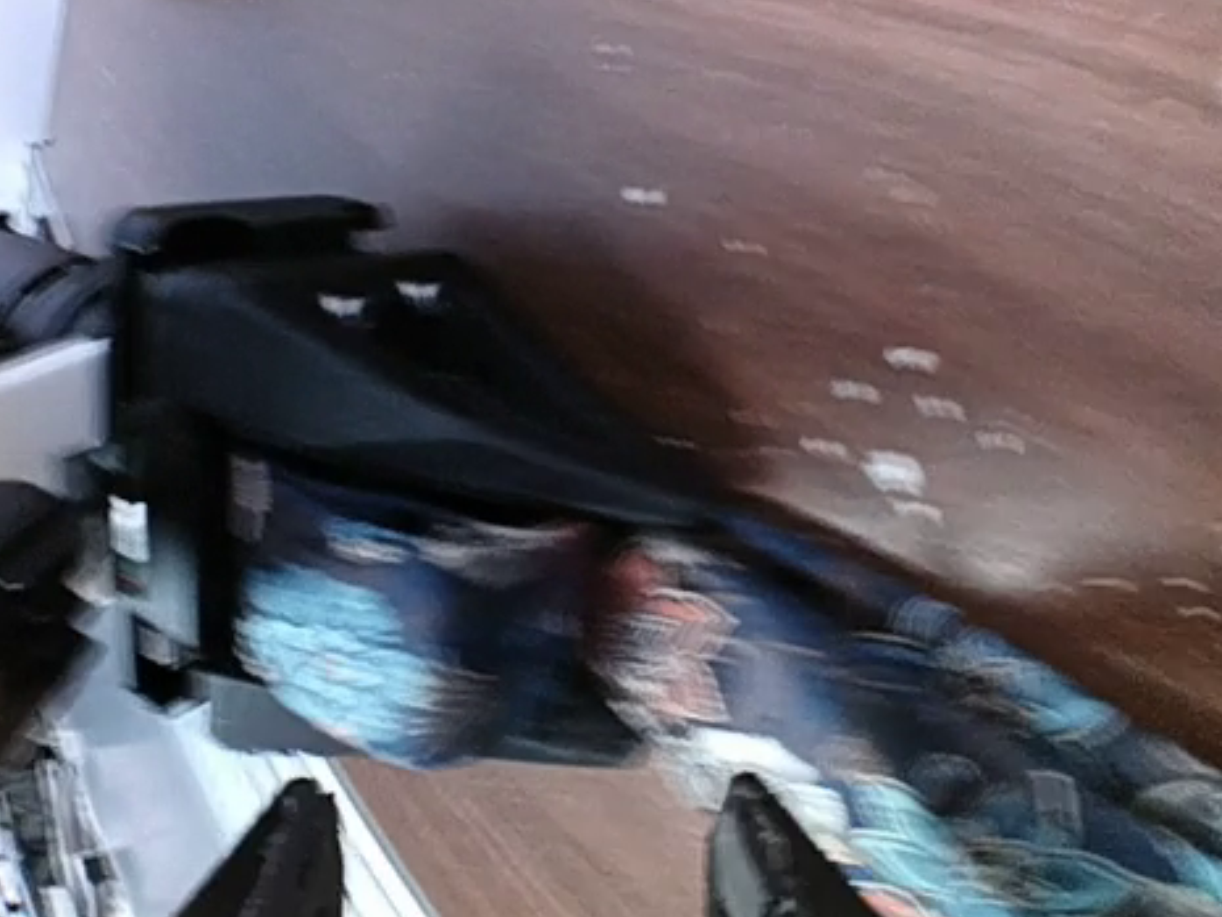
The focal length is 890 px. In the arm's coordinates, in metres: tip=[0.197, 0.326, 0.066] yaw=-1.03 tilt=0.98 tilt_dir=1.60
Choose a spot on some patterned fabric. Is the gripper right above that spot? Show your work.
Patterned fabric: pixel (1034, 836)
Going straight down, the gripper lands at: (749, 722)
Gap right in the picture ~ 0.045 m
Gap up in the picture ~ -0.005 m
Picture right, in the arm's axes = (cos(yaw), sin(yaw)) = (cos(-1.03), sin(-1.03)) = (0.515, -0.857)
Picture up, in the arm's axes = (-sin(yaw), cos(yaw)) = (0.857, 0.515)
Move = gap right * picture right + gap up * picture up = 0.045 * (0.515, -0.857) + (-0.005) * (0.857, 0.515) = (0.019, -0.041) m
Target = tip + move = (0.197, 0.326) + (0.019, -0.041) = (0.216, 0.285) m
Distance to move = sqrt(0.019**2 + (-0.041)**2) = 0.045 m
Lined up (within 0.02 m)? 0.045 >= 0.02, so no
